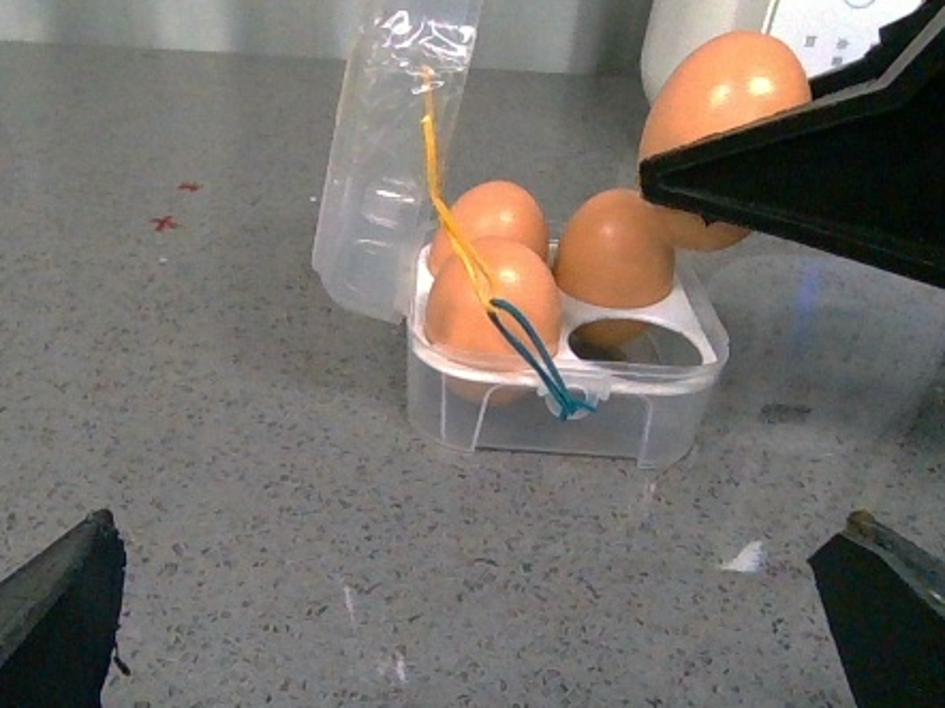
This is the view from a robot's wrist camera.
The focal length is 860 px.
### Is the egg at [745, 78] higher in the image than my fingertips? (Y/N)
Y.

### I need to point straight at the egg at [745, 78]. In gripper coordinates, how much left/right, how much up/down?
8.6 cm right, 2.2 cm up.

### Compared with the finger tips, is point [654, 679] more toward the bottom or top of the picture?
Bottom.

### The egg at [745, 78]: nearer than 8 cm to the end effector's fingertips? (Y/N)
N.

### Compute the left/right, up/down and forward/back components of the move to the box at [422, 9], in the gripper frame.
0.2 cm left, 4.1 cm up, 14.3 cm forward.

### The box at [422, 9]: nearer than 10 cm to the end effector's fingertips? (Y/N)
N.

